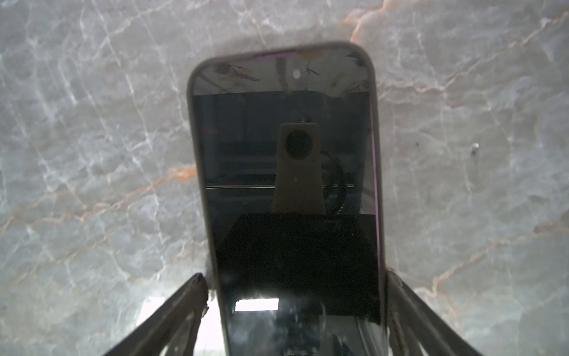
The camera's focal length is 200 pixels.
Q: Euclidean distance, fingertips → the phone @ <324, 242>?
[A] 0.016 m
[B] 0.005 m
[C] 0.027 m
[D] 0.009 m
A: C
